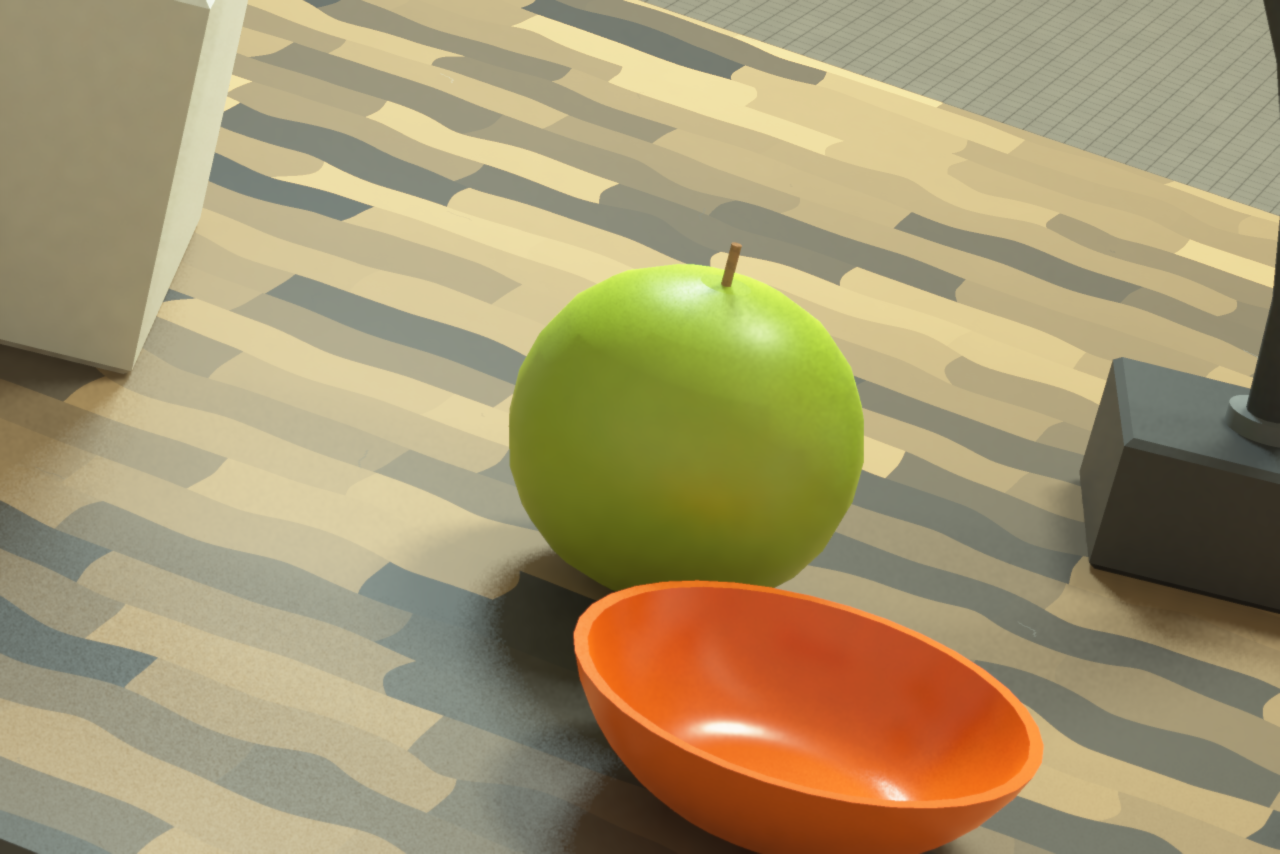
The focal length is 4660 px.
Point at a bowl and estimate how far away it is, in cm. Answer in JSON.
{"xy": [800, 719], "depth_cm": 103.6}
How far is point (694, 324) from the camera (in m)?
1.062
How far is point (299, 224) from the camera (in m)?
1.280
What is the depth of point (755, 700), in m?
1.036
